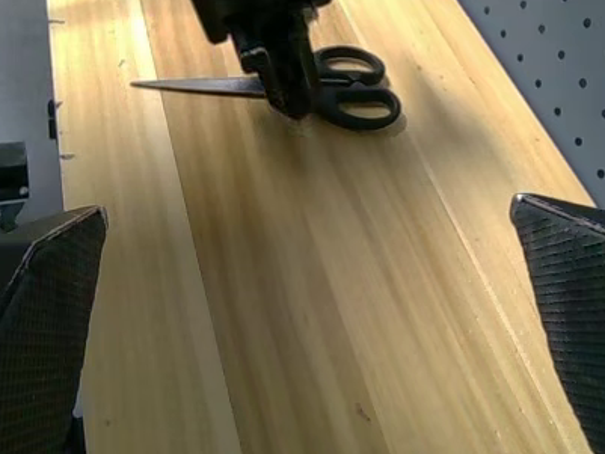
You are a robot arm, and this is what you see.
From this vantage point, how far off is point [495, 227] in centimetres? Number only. 32.9
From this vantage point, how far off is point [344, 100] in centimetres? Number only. 35.4
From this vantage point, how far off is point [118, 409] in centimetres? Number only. 22.0
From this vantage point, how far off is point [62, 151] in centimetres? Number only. 27.5
